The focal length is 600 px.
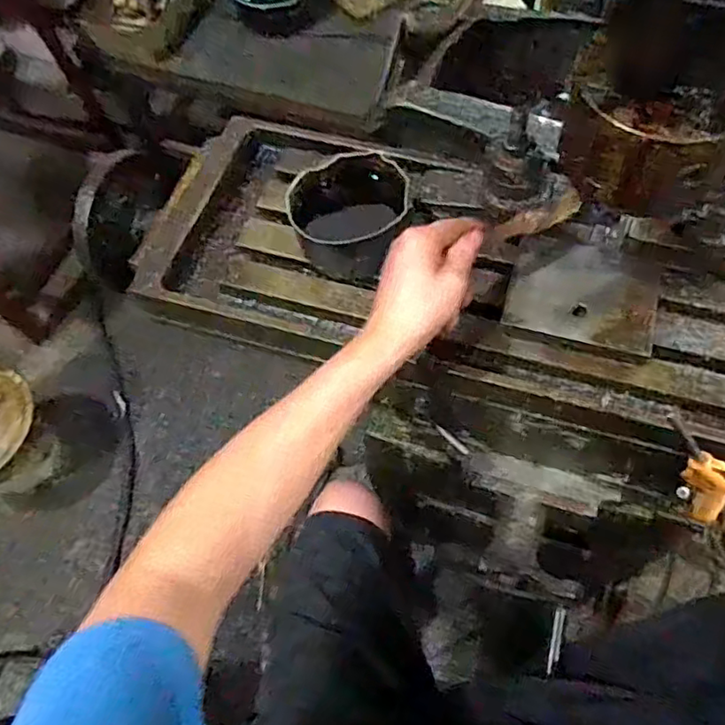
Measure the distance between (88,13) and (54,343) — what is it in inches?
31.80

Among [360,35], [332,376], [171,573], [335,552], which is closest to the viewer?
[171,573]

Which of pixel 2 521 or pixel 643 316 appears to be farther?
pixel 2 521

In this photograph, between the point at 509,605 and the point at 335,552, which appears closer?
the point at 509,605

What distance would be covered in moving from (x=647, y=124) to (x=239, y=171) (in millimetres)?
434

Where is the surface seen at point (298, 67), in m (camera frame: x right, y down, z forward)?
(-0.145, -0.711, 1.486)

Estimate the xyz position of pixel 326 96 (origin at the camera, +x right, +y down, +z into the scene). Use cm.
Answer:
(-8.1, -65.5, 150.8)

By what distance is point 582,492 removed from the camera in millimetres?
622

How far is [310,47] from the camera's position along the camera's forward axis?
145.4 cm

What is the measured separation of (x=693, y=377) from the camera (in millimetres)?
489

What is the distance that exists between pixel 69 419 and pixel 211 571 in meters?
1.385

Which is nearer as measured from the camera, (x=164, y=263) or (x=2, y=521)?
(x=164, y=263)

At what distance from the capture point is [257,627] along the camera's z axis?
646mm

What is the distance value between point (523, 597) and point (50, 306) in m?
1.535

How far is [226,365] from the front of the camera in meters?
1.568

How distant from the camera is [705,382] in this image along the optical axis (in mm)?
486

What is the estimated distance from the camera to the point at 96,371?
1.631 metres

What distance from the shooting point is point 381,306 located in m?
0.427

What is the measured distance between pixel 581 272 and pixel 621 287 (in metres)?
0.038

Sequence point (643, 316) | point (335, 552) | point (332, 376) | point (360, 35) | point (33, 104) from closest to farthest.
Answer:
point (332, 376) < point (643, 316) < point (335, 552) < point (360, 35) < point (33, 104)

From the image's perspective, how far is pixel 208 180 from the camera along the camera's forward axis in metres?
0.650

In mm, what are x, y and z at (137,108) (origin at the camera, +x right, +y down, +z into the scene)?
(-596, -687, 1713)

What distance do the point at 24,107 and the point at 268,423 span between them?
1.777m
